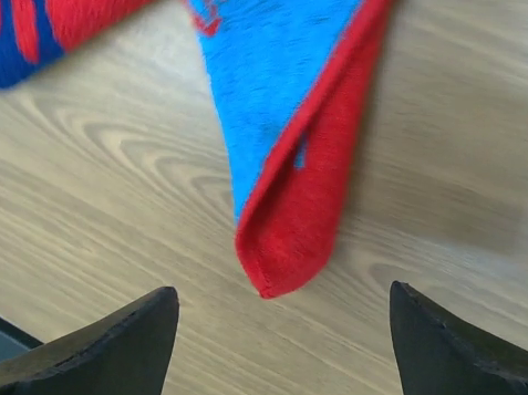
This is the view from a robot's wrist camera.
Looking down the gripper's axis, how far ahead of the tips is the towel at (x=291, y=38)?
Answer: Approximately 6.4 centimeters.
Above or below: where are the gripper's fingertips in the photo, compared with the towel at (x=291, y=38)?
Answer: Below.
